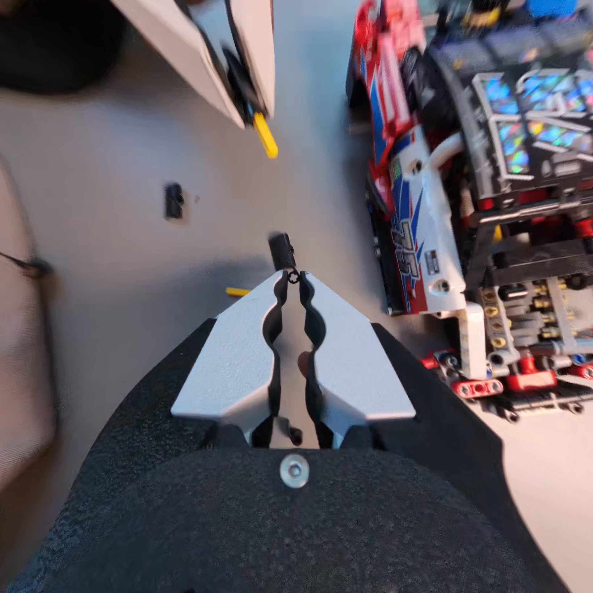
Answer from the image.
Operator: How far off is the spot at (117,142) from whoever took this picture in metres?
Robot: 0.193
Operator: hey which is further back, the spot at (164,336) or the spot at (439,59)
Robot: spot at (164,336)
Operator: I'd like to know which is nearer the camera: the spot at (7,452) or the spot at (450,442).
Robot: spot at (450,442)
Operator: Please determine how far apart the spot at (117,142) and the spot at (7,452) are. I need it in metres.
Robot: 0.220
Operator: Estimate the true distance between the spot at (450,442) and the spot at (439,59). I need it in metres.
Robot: 0.156
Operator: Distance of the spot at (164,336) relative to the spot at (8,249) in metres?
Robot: 0.133
